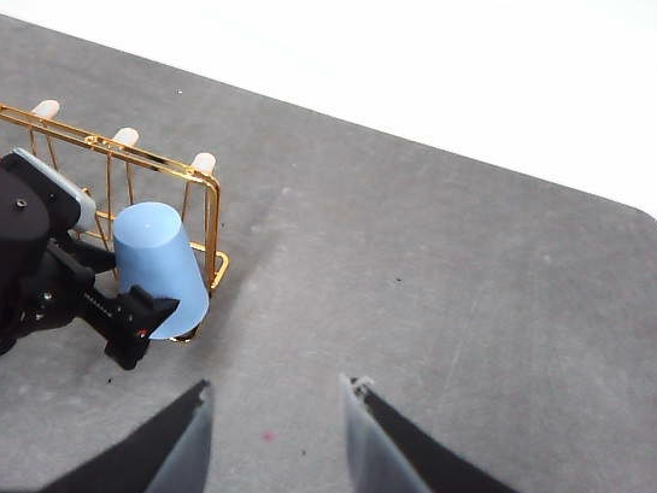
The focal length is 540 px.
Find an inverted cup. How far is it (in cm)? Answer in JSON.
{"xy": [160, 277], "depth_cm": 45.2}
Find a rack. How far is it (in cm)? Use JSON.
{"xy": [99, 141], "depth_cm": 46.1}
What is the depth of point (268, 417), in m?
0.517
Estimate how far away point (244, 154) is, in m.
0.737
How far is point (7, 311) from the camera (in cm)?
32.0
